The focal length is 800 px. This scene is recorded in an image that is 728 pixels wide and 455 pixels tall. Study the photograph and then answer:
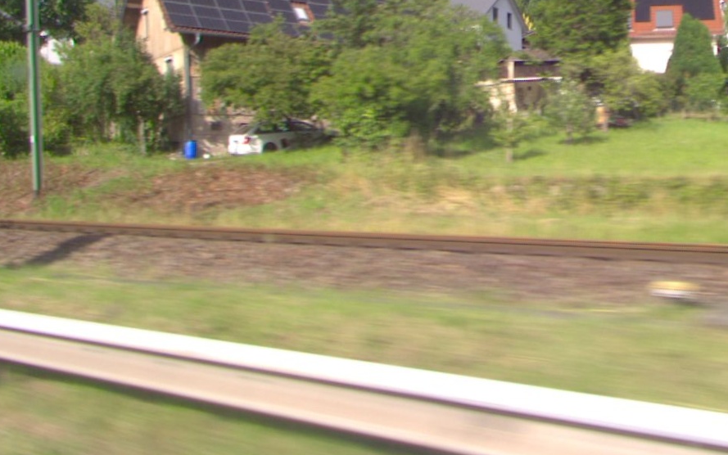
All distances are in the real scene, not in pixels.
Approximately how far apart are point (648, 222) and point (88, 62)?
30.4 meters

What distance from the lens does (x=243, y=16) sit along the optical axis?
36.2m

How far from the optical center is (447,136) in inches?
1368

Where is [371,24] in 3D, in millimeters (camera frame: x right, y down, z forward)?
(325, -7142, 29512)

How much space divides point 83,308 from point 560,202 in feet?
35.7

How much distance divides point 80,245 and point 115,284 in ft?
12.1

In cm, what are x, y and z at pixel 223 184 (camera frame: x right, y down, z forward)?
(-368, -114, 2277)

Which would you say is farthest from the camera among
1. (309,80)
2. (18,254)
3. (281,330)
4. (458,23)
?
(309,80)

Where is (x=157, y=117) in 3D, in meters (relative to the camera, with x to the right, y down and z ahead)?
(-8.15, -4.35, 34.61)

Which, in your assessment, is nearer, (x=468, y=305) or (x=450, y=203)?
(x=468, y=305)

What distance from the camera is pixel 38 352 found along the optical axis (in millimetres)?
5145

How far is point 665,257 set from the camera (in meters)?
7.94

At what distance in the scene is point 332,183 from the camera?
20.5 metres

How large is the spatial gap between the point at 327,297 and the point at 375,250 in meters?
2.46

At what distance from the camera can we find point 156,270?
35.4 feet

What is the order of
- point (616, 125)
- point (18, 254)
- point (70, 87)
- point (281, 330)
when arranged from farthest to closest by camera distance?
point (70, 87)
point (616, 125)
point (18, 254)
point (281, 330)

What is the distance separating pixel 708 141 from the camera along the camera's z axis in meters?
27.4

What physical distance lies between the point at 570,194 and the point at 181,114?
2318 centimetres

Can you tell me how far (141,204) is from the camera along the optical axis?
22.4 meters

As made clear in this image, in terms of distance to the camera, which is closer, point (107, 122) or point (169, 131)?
point (169, 131)

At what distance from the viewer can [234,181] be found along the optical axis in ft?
75.2

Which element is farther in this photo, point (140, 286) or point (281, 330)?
point (140, 286)

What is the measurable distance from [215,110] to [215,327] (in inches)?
1187
